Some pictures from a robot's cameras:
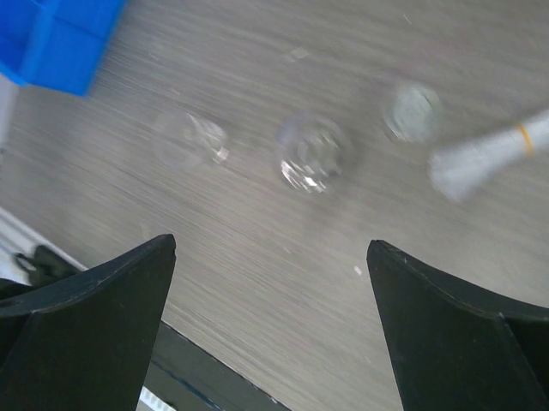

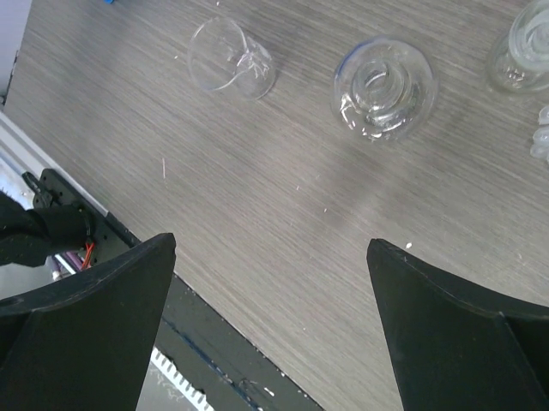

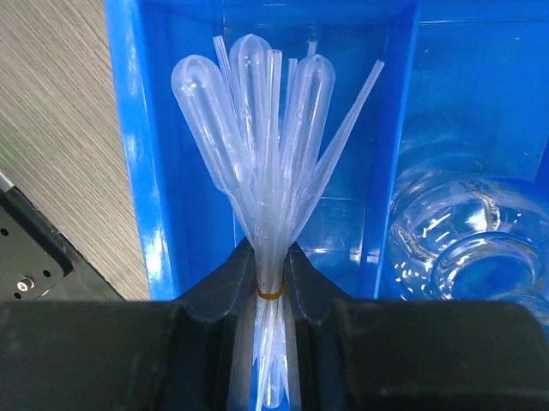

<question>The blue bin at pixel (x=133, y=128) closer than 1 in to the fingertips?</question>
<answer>no</answer>
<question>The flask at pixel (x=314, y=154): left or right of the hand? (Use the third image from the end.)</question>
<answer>right</answer>
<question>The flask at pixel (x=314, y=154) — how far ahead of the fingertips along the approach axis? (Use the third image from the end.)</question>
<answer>roughly 5.6 in</answer>
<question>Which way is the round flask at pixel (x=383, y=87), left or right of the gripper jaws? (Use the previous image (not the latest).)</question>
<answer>right</answer>
